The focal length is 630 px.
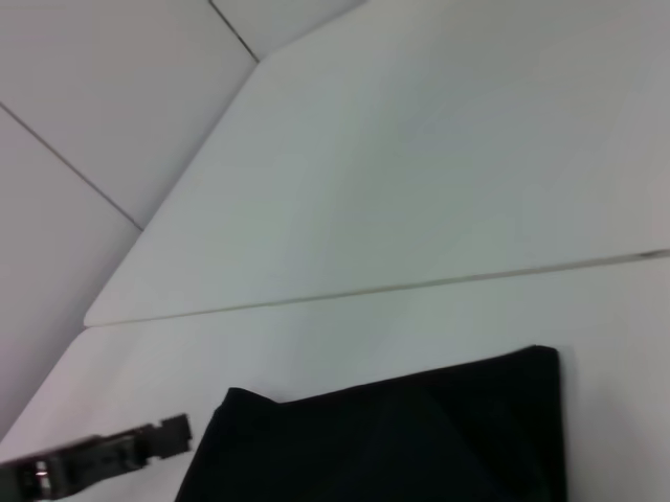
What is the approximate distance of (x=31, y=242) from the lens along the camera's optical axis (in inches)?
33.03

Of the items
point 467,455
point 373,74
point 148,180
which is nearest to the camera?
point 467,455

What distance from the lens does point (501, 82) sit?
593mm

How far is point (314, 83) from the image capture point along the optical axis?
2.973 ft

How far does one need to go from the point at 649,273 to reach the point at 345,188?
33.6 centimetres

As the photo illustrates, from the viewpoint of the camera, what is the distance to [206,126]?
1.049 metres

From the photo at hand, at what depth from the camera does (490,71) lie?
62.1cm

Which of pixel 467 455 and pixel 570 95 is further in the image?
pixel 570 95

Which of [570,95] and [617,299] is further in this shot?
[570,95]

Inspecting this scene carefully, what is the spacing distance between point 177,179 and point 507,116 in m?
0.606

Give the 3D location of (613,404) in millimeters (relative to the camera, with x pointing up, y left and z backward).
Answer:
(-75, -135, -318)

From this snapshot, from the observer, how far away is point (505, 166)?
50.3 cm

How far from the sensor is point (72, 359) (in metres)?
0.769

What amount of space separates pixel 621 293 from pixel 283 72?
30.74 inches

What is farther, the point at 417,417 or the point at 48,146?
the point at 48,146

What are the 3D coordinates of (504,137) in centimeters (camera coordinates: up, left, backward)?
(9.6, -13.5, -53.1)

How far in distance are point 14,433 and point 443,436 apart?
1.896 feet

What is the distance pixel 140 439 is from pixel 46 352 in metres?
0.454

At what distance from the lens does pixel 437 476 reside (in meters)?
0.343

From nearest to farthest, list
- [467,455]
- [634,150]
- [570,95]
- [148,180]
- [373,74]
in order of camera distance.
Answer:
1. [467,455]
2. [634,150]
3. [570,95]
4. [373,74]
5. [148,180]

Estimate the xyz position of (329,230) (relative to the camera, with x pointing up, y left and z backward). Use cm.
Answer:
(2.1, 1.2, -60.1)

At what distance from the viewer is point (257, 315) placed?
578 mm

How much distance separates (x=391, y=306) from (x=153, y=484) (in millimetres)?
234
